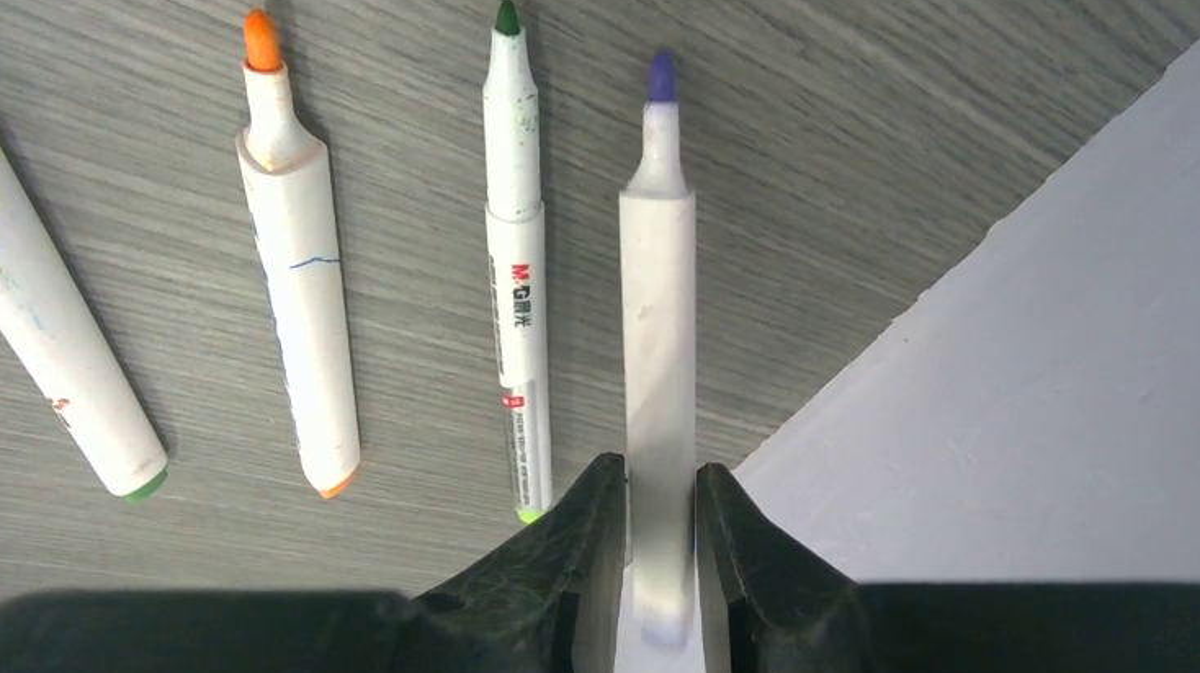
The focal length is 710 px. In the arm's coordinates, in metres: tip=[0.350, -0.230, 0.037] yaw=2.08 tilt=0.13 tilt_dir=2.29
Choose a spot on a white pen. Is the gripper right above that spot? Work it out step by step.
White pen: pixel (658, 198)
Spot straight below the gripper: (643, 383)
Offset right in the picture ≈ -0.001 m
Offset up in the picture ≈ 0.073 m
Picture right, in the arm's axes = (cos(yaw), sin(yaw)) = (cos(2.08), sin(2.08)) = (-0.487, 0.873)
Picture up, in the arm's axes = (-sin(yaw), cos(yaw)) = (-0.873, -0.487)
Move = offset right · picture right + offset up · picture up = -0.001 · (-0.487, 0.873) + 0.073 · (-0.873, -0.487) = (-0.063, -0.036) m
Goal = tip + move = (0.350, -0.230) + (-0.063, -0.036) = (0.287, -0.266) m
Length of the move = √((-0.063)² + (-0.036)²) = 0.073 m
Lined up (within 0.02 m)? 0.073 ≥ 0.02, so no
